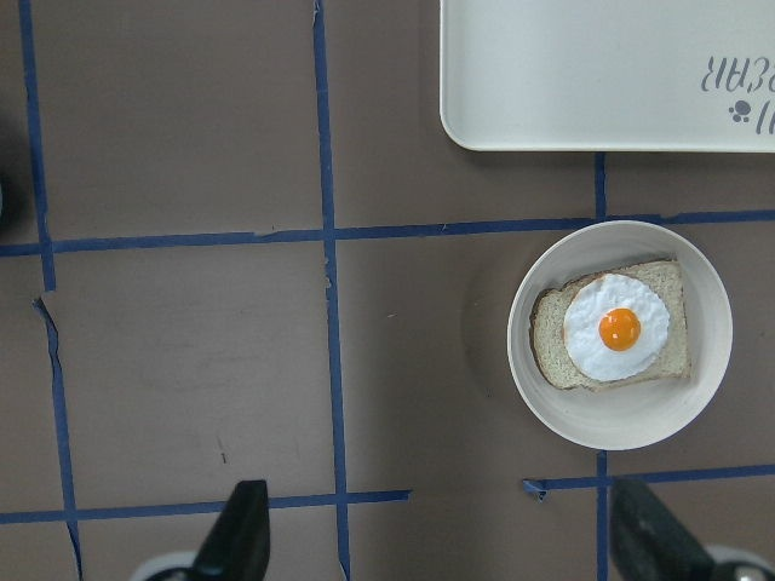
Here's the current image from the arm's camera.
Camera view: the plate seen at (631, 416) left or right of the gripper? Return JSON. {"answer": "right"}
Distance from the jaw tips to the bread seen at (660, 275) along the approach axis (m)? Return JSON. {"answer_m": 0.332}
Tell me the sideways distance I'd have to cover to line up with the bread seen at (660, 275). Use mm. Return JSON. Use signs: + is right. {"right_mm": 217}
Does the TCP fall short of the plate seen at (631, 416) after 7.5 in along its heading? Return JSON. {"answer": true}
